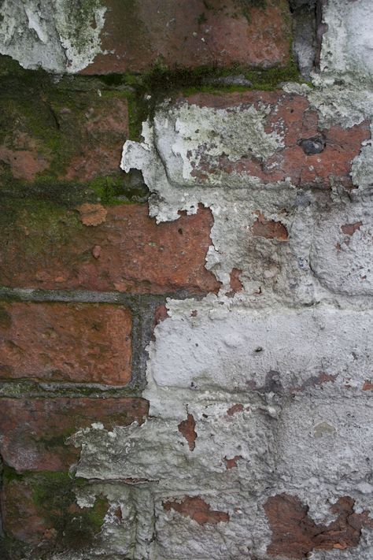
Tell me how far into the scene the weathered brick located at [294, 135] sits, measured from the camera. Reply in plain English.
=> The weathered brick located at [294, 135] sits about 58.9cm away.
